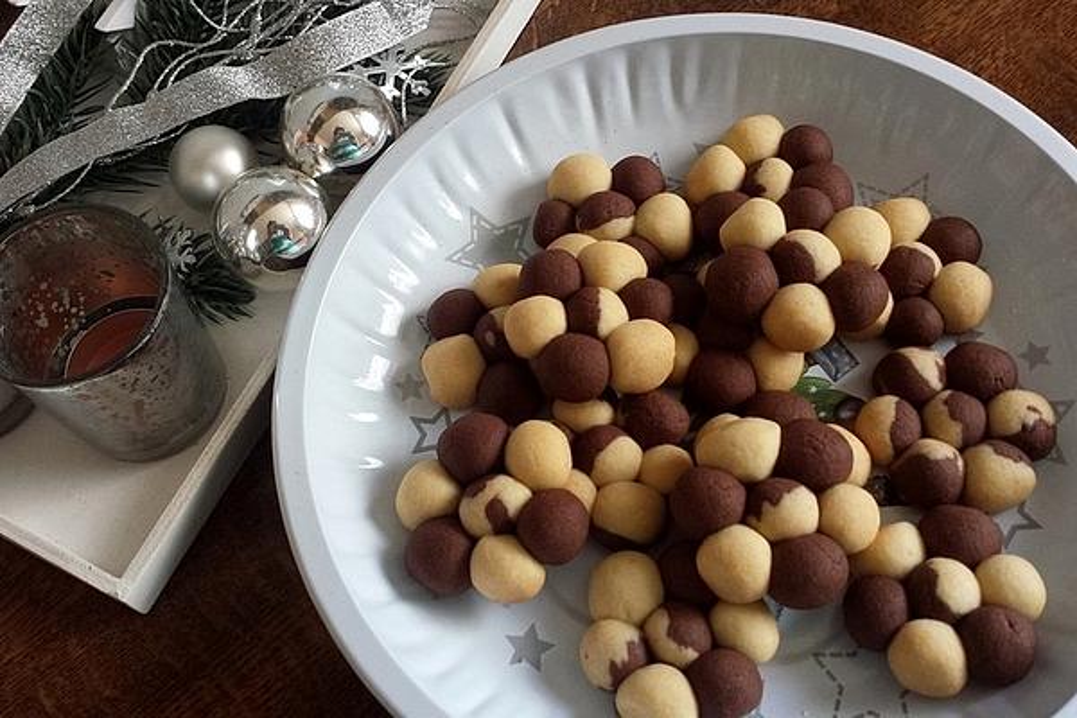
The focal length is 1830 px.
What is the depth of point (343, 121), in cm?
58.8
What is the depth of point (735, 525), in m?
0.508
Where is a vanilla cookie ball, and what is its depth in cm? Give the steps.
Pixel: (928, 659)
Opposite edges: (900, 630), (959, 691)
Apparent size = sqrt((959 - 900)^2 + (691 - 630)^2) = 85 px
Physical size: about 2.3 cm
Distance = focal length * physical size / apparent size = 1830 * 2.3 / 85 = 49.5 cm
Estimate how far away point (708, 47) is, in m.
0.594
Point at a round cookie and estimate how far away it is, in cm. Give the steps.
Pixel: (735, 564)
Opposite edges: (722, 530), (753, 602)
Apparent size = sqrt((753 - 722)^2 + (602 - 530)^2) = 78 px
Physical size: about 2.1 cm
Distance = focal length * physical size / apparent size = 1830 * 2.1 / 78 = 49.3 cm
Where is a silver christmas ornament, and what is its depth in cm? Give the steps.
Pixel: (338, 124)
Opposite edges: (282, 139), (392, 108)
Apparent size = sqrt((392 - 282)^2 + (139 - 108)^2) = 114 px
Physical size: about 3.7 cm
Distance = focal length * physical size / apparent size = 1830 * 3.7 / 114 = 59.4 cm
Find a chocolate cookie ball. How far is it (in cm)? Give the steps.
Pixel: (959, 534)
Opposite edges: (919, 525), (1000, 542)
Apparent size = sqrt((1000 - 919)^2 + (542 - 525)^2) = 83 px
Physical size: about 2.3 cm
Distance = focal length * physical size / apparent size = 1830 * 2.3 / 83 = 50.7 cm
